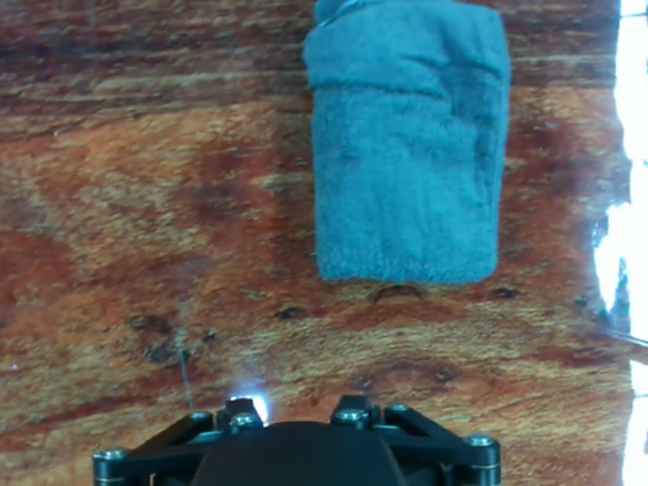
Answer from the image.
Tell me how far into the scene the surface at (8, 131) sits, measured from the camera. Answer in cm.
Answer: 38.2
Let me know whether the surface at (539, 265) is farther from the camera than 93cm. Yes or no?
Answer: no
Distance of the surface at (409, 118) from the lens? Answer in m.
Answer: 0.376
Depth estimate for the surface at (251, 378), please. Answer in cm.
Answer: 40.9
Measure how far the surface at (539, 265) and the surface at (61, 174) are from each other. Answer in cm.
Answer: 32.9
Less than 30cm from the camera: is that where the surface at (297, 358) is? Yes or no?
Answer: no
